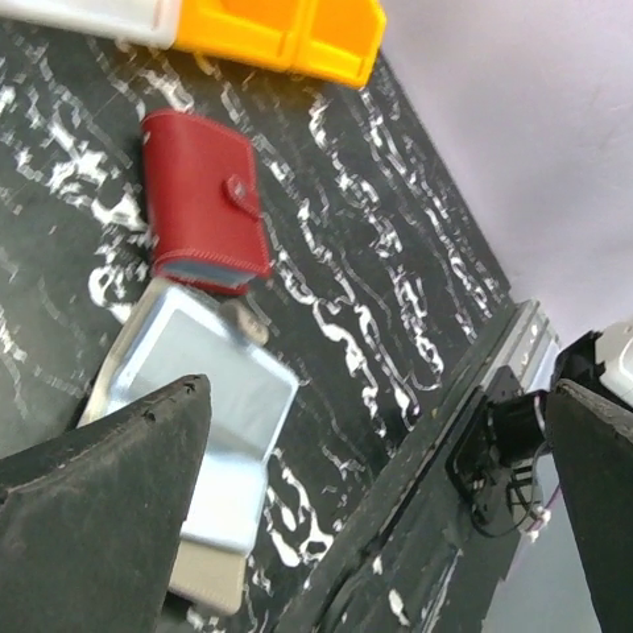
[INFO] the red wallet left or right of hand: left
